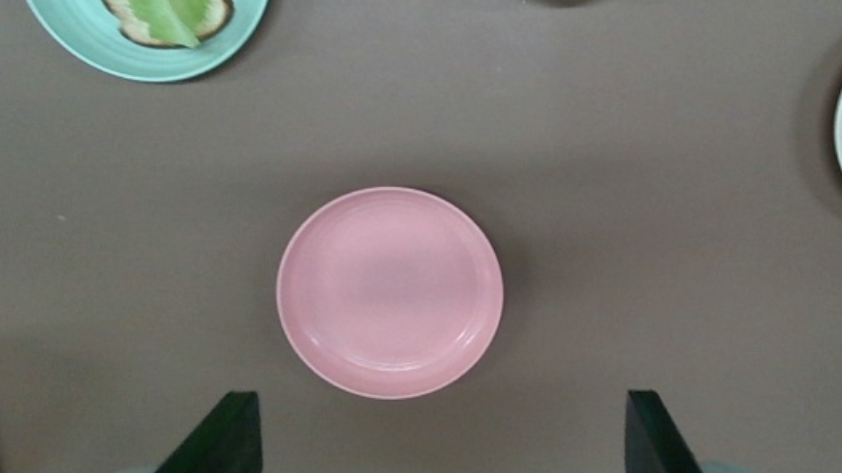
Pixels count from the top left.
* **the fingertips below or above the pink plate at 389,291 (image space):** below
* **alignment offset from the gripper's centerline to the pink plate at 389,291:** 7.8 centimetres left and 8.4 centimetres down
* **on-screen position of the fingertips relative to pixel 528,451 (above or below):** above
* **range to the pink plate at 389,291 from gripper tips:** 41.4 centimetres
